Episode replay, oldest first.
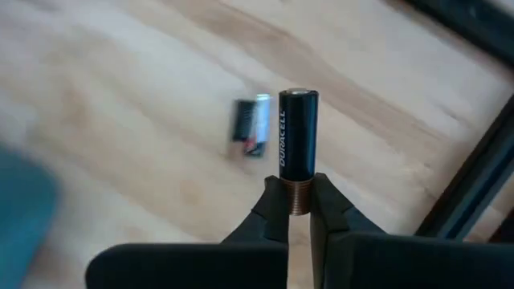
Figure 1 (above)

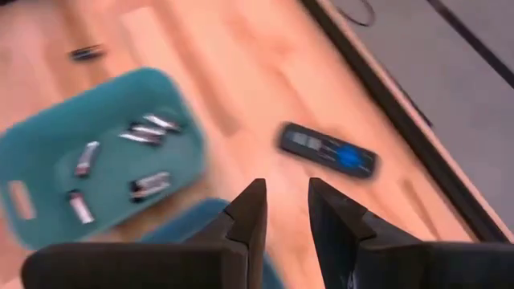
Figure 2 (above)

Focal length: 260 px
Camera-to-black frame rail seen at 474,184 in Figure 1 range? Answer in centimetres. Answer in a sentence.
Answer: The black frame rail seen at 474,184 in Figure 1 sits about 19.4 cm away.
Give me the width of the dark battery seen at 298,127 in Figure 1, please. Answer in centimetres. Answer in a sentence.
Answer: I'd say 1.3 cm.
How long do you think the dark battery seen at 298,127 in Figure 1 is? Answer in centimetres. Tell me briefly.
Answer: Somewhere around 4.1 cm.
